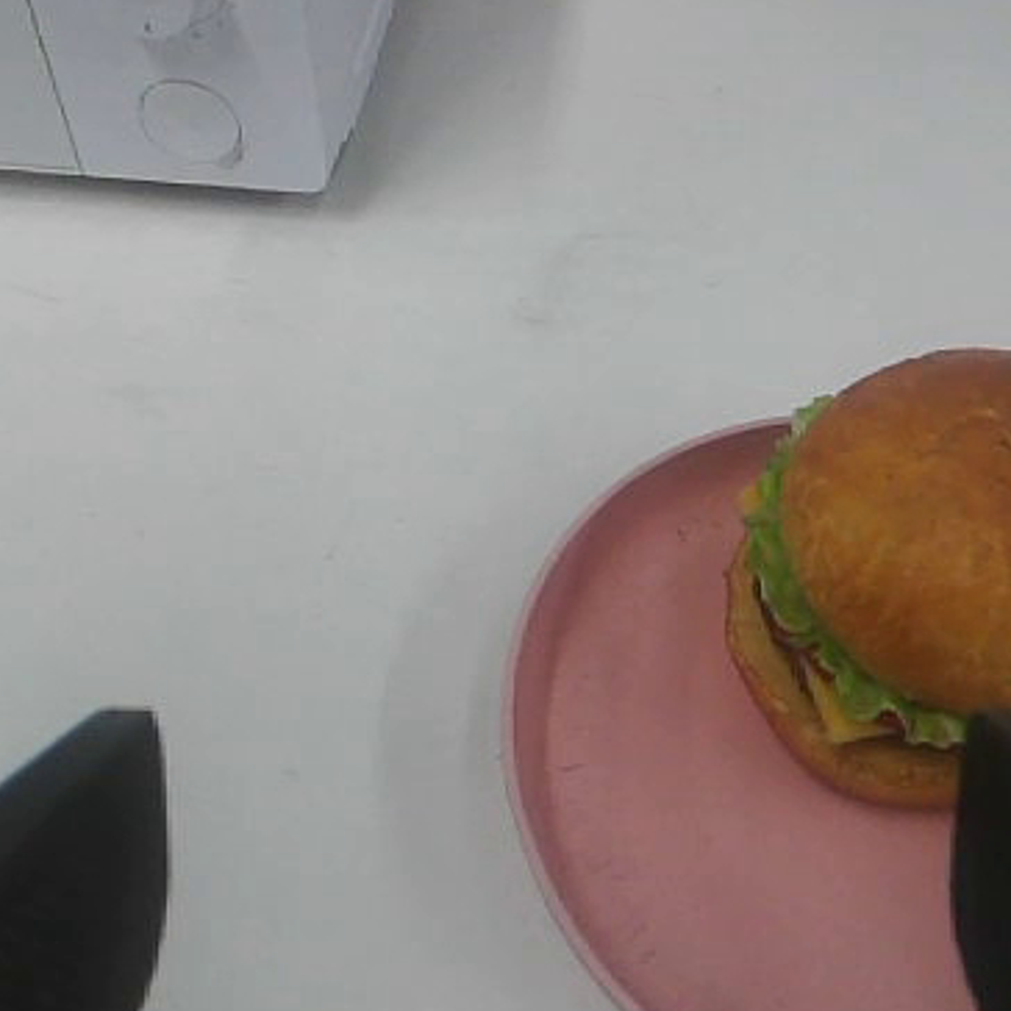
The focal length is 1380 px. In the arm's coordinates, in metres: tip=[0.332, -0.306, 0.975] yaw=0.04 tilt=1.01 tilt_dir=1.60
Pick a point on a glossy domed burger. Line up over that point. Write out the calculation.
Glossy domed burger: pixel (967, 573)
Where the gripper would land: below the image
Offset right in the image ≈ 0.099 m
Offset up in the image ≈ 0.117 m
Image right, in the arm's axes = (cos(yaw), sin(yaw)) = (cos(0.04), sin(0.04)) = (0.999, 0.040)
Image up, in the arm's axes = (-sin(yaw), cos(yaw)) = (-0.040, 0.999)
Move = offset right × image right + offset up × image up = 0.099 × (0.999, 0.040) + 0.117 × (-0.040, 0.999) = (0.094, 0.121) m
Goal = tip + move = (0.332, -0.306) + (0.094, 0.121) = (0.426, -0.185) m
Length of the move = √(0.094² + 0.121²) = 0.153 m
Lined up before the move (within 0.02 m)? 0.153 ≥ 0.02, so no
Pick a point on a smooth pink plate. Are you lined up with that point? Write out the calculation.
Smooth pink plate: pixel (640, 801)
Where the gripper would land: below the image
Offset right in the image ≈ 0.030 m
Offset up in the image ≈ 0.100 m
Image right, in the arm's axes = (cos(yaw), sin(yaw)) = (cos(0.04), sin(0.04)) = (0.999, 0.040)
Image up, in the arm's axes = (-sin(yaw), cos(yaw)) = (-0.040, 0.999)
Move = offset right × image right + offset up × image up = 0.030 × (0.999, 0.040) + 0.100 × (-0.040, 0.999) = (0.026, 0.101) m
Goal = tip + move = (0.332, -0.306) + (0.026, 0.101) = (0.358, -0.205) m
Length of the move = √(0.026² + 0.101²) = 0.104 m
Lined up (within 0.02 m)? 0.104 ≥ 0.02, so no
